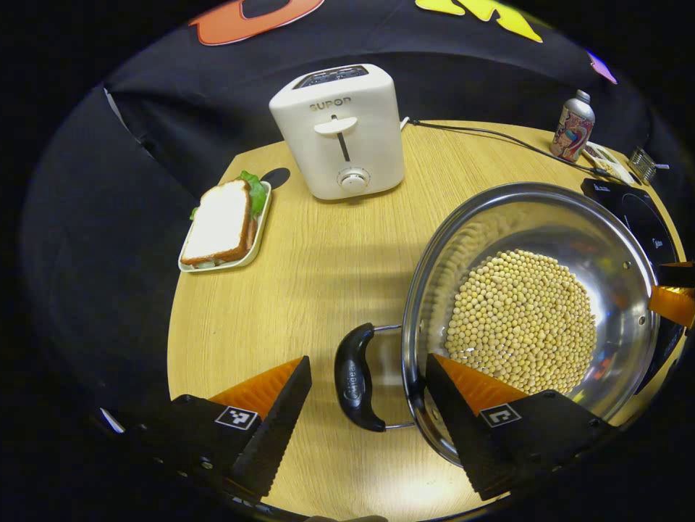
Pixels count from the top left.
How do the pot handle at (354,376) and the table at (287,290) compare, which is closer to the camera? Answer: The pot handle
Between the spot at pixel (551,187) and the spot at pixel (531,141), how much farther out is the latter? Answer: Roughly 15.7 cm
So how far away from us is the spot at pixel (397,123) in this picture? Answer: Roughly 18.7 cm
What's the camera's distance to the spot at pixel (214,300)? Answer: Roughly 24.2 cm
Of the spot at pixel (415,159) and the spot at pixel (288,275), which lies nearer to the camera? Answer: The spot at pixel (288,275)
